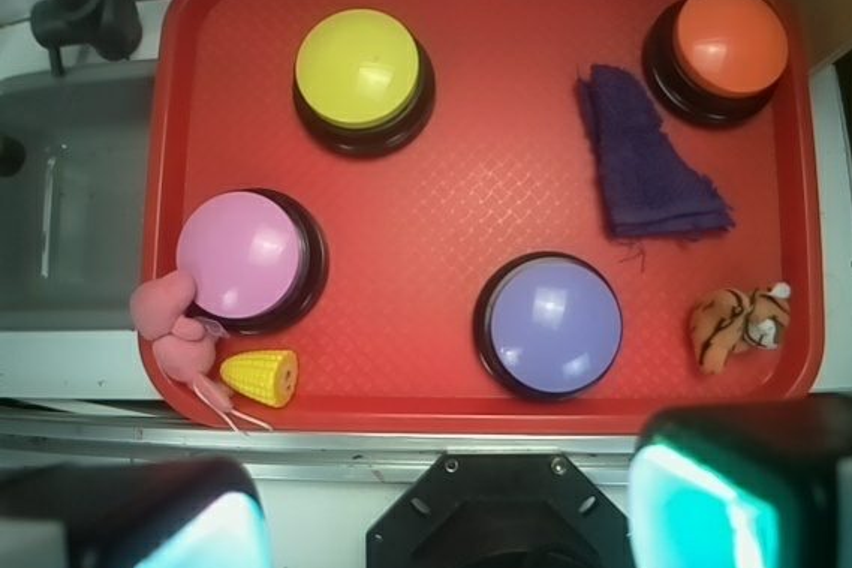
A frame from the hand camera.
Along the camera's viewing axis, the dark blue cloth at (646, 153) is 0.283 m out.
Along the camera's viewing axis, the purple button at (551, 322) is 0.260 m out.
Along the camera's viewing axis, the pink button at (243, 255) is 0.263 m out.
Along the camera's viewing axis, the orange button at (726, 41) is 0.270 m out.
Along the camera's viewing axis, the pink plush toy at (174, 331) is 0.261 m out.
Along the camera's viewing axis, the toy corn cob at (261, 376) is 0.267 m out.
